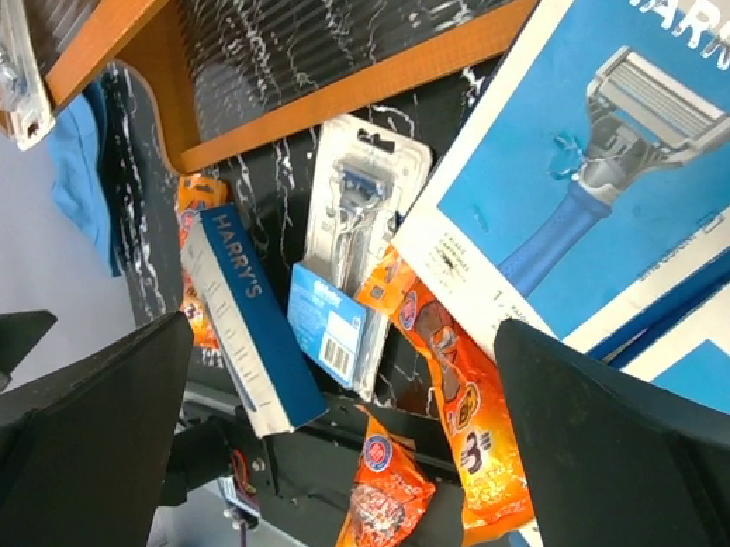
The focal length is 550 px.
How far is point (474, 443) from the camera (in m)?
0.274
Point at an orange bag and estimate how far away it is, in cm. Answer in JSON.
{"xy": [476, 423], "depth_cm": 27.5}
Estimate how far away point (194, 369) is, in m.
0.681
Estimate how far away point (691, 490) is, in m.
0.063
